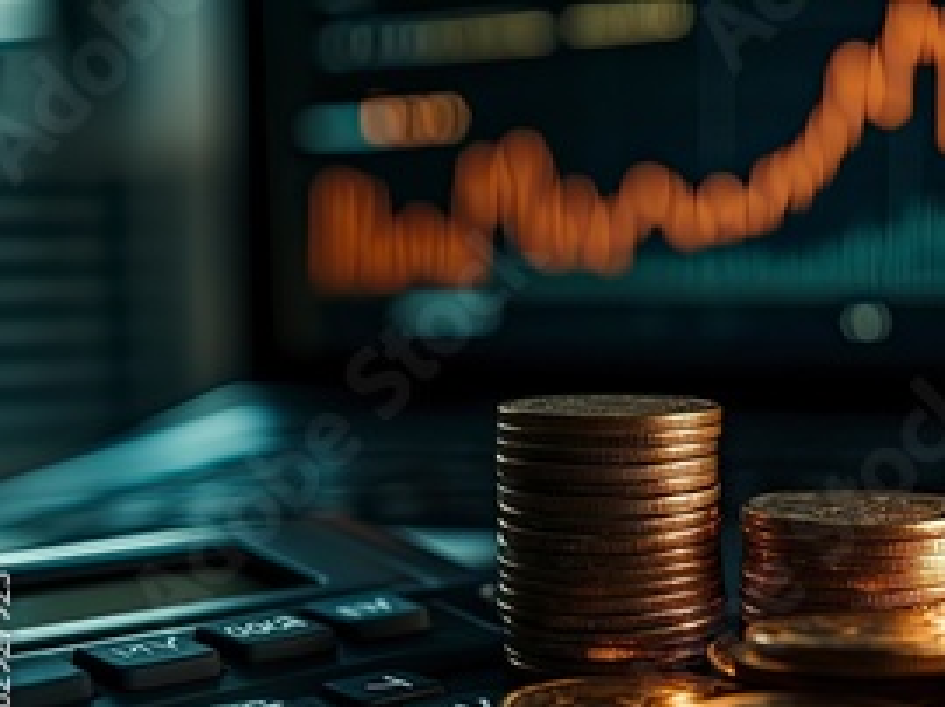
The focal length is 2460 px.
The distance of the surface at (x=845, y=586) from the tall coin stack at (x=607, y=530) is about 2.3 centimetres.
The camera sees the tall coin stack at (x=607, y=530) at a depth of 23.1 centimetres.
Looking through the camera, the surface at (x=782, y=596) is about 23.2 centimetres away.
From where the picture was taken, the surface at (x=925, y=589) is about 22.7 centimetres away.
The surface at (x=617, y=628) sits 23.1 centimetres from the camera.
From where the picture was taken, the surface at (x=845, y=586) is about 22.8 centimetres away.
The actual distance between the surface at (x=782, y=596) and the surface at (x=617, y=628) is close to 1.6 centimetres.
